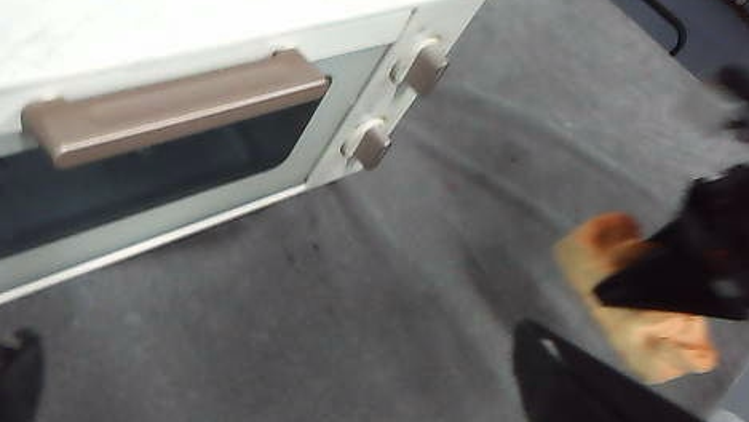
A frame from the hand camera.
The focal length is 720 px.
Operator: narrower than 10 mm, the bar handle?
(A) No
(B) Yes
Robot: A
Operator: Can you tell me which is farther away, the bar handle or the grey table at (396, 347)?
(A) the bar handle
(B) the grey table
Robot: B
